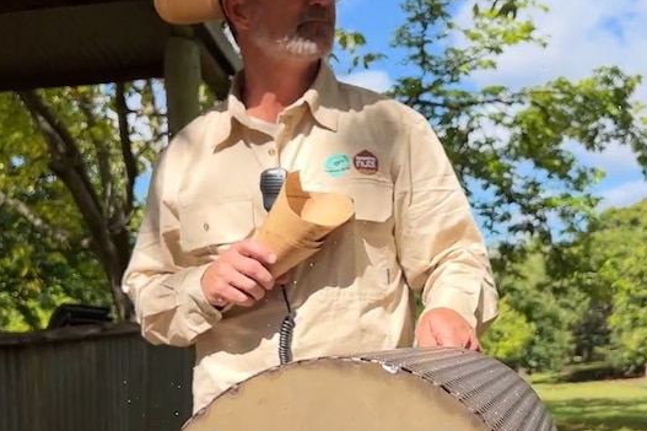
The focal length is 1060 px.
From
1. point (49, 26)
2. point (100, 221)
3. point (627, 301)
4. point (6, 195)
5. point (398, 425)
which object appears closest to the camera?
point (398, 425)

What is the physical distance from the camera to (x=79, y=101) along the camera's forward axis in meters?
14.1

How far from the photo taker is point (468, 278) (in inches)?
82.3

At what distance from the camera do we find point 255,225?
213 centimetres

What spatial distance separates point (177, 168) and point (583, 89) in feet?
39.8

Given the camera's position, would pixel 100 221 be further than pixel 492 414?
Yes

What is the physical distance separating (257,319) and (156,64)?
582 centimetres

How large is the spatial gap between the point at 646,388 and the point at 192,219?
128 ft

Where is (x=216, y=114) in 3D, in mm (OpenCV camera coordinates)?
(-232, -219, 2332)

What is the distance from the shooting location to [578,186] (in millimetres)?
15087

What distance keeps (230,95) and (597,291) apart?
53.3 feet

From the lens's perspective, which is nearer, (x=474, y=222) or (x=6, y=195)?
(x=474, y=222)

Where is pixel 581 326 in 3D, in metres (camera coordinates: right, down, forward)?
(12.22, 5.23, 50.06)

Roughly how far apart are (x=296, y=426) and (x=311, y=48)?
113 centimetres

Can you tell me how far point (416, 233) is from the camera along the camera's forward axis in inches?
86.2

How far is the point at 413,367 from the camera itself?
4.12ft

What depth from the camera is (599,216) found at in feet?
55.8

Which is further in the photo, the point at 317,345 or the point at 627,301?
the point at 627,301

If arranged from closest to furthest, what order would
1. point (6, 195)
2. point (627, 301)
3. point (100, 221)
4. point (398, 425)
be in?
1. point (398, 425)
2. point (100, 221)
3. point (6, 195)
4. point (627, 301)

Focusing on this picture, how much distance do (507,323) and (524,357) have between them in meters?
11.4

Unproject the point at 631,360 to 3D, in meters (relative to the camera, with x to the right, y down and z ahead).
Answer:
(13.15, 6.18, 45.01)

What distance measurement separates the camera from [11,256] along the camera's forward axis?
754 inches

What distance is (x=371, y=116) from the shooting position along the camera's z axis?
88.9 inches
